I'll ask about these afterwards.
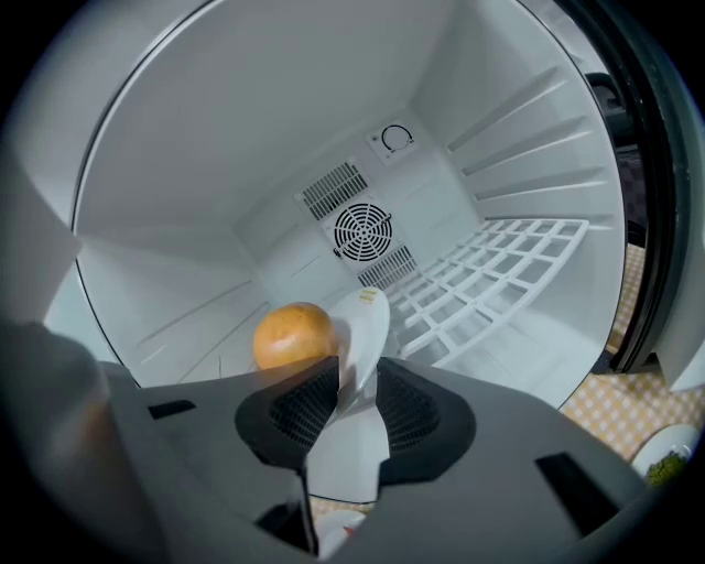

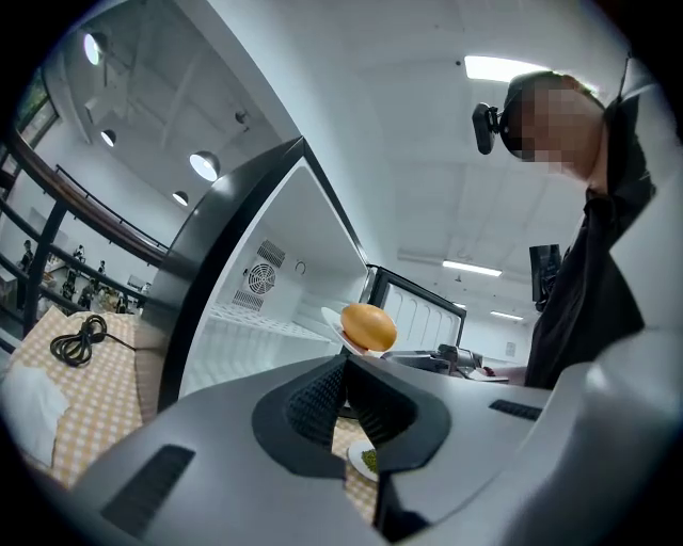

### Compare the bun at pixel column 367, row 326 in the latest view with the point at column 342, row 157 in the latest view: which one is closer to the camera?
bun at pixel column 367, row 326 in the latest view

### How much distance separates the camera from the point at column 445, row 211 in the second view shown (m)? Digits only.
2.810

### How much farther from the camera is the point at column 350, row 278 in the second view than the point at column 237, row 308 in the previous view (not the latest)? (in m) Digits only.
0.342

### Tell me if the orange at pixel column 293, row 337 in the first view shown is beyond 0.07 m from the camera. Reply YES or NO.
YES

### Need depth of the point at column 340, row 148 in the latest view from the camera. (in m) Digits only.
1.473

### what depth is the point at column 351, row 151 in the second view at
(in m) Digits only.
1.645

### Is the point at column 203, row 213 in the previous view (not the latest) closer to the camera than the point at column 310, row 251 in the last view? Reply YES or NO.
YES

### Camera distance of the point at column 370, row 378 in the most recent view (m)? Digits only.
0.080

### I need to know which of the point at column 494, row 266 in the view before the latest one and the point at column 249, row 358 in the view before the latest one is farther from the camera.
point at column 249, row 358 in the view before the latest one

